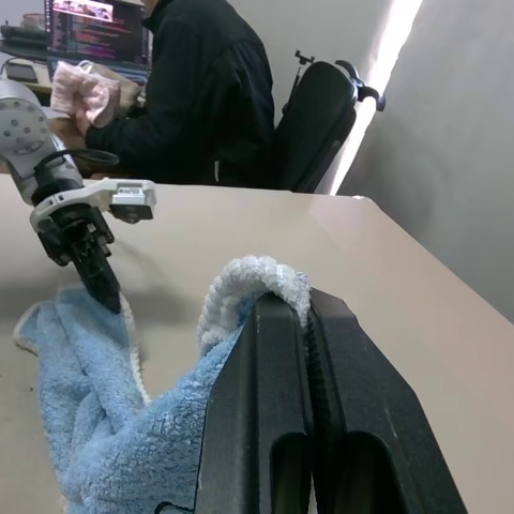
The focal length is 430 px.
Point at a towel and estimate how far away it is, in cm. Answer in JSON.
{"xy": [77, 85], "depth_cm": 100.8}
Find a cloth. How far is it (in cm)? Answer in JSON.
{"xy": [85, 379], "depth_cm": 33.4}
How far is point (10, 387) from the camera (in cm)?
33.9
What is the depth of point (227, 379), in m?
0.068
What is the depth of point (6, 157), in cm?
37.4
